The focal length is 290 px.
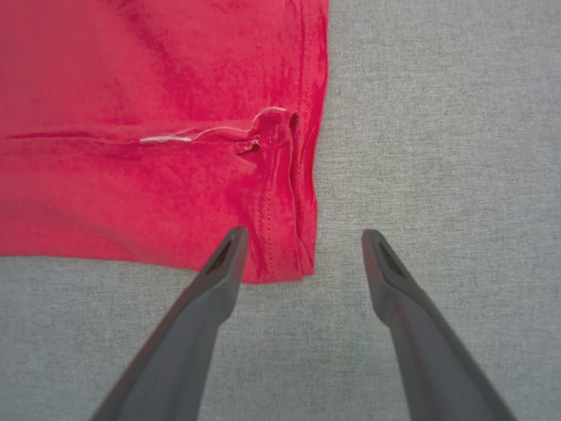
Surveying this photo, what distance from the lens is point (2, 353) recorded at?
0.157m

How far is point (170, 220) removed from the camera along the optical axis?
0.496 feet

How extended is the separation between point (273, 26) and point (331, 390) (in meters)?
0.199

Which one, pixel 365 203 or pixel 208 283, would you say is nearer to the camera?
pixel 208 283

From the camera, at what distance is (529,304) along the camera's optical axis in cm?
13.5

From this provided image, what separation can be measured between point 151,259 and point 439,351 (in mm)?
136

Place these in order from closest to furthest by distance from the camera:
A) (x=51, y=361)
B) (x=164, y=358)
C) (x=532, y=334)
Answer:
1. (x=164, y=358)
2. (x=532, y=334)
3. (x=51, y=361)

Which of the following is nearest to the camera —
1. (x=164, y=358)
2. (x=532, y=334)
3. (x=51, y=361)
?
(x=164, y=358)

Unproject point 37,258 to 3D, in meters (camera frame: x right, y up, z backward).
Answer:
(-0.135, -0.027, -0.162)

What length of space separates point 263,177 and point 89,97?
11.2cm

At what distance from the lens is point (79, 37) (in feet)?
0.557

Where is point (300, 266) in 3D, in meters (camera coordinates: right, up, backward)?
(0.010, -0.027, -0.141)

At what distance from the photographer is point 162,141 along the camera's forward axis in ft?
0.505

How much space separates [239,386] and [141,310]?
0.065 meters

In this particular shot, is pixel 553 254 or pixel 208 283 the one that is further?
pixel 553 254

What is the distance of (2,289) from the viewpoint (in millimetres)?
161

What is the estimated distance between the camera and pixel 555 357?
5.20 inches

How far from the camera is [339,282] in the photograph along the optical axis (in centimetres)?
14.5

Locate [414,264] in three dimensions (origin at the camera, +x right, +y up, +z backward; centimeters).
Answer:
(6.8, -2.7, -14.2)

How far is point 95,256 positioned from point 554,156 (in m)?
0.251

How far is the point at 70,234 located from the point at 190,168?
0.073 m

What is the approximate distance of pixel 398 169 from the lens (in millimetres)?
148

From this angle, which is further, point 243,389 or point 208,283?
point 243,389
